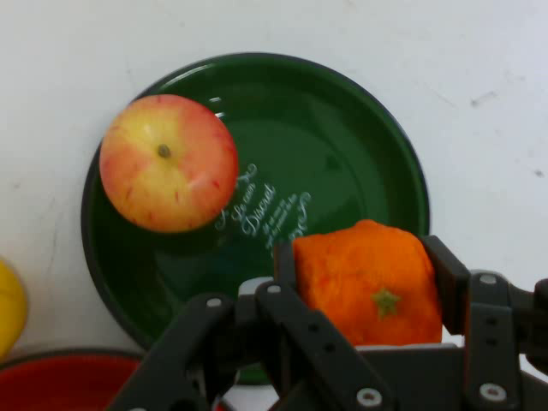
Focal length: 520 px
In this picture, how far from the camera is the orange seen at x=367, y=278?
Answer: Around 16.5 centimetres.
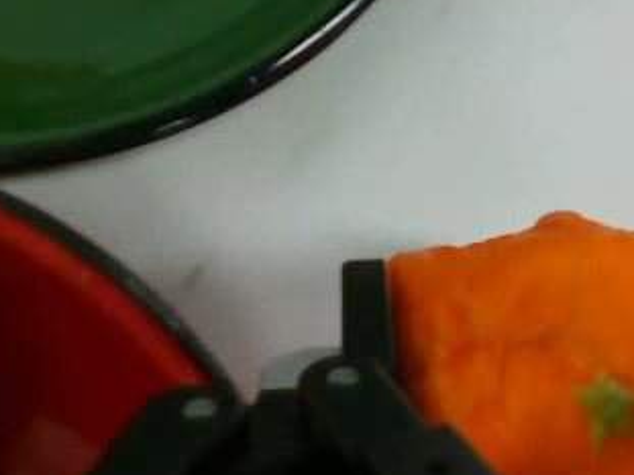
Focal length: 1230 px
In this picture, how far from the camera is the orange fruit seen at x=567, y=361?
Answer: Around 16.6 centimetres.
